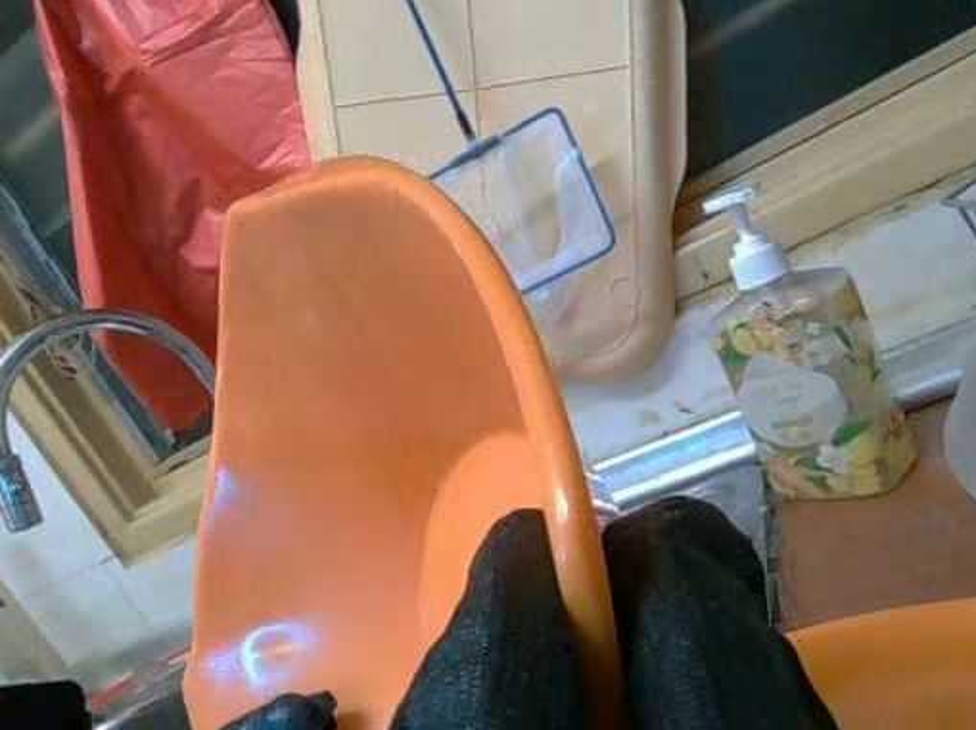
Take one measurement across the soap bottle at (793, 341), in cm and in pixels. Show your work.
Actual size ≈ 18.5 cm
Edge pixels: (735, 186), (852, 496)
Size in the image = √((852 - 735)² + (496 - 186)²) = 331 px
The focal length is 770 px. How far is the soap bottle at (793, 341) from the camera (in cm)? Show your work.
Distance from the camera = focal length · actual size / size in the image = 770 · 18.5 / 331 = 43.0 cm
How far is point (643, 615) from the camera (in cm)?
7.0
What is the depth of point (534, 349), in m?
0.089
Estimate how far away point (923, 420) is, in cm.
47.6
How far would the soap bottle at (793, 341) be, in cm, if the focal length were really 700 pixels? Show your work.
Distance from the camera = focal length · actual size / size in the image = 700 · 18.5 / 331 = 39.1 cm
